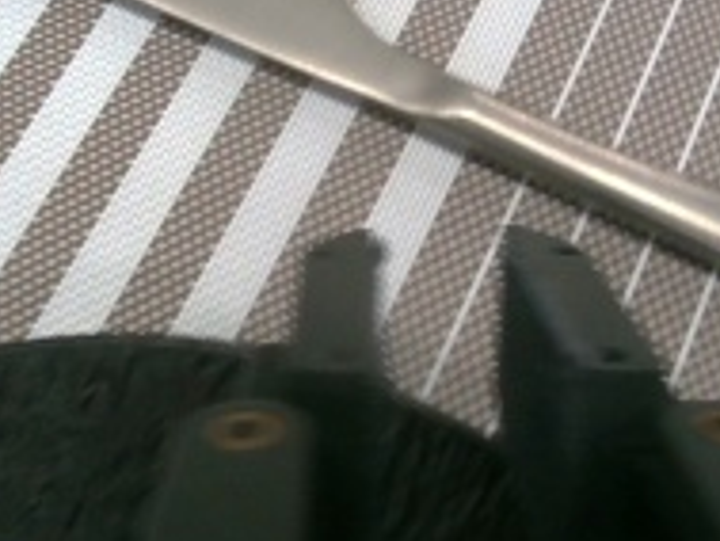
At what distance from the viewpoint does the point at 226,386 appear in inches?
4.72

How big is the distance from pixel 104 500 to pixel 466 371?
0.063 metres

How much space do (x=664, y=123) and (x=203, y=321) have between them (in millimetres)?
94

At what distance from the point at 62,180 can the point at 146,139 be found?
17mm

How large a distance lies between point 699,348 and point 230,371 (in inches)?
3.29

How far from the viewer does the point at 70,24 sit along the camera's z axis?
0.541 ft

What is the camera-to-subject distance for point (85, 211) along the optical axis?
0.154 m

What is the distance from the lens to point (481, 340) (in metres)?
0.147

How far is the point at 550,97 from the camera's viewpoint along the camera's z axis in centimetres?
15.9

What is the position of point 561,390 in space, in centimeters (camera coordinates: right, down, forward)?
(2.0, 1.2, 8.1)

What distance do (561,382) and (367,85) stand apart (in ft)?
0.299

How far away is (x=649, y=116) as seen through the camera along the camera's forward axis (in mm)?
158

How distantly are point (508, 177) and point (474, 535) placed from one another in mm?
67

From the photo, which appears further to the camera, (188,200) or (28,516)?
(188,200)

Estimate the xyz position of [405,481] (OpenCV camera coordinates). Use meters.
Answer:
(0.007, 0.030, 0.120)

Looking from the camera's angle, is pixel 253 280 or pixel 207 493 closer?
pixel 207 493

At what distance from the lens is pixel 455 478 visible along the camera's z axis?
0.118 meters

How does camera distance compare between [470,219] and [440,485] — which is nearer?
[440,485]

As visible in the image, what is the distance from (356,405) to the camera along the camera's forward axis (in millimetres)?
80

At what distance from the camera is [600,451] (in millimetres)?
79

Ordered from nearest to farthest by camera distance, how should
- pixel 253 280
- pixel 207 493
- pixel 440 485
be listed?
1. pixel 207 493
2. pixel 440 485
3. pixel 253 280

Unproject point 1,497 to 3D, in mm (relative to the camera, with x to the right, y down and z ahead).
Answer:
(-53, 33, 122)

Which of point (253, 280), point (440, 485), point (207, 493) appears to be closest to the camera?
point (207, 493)
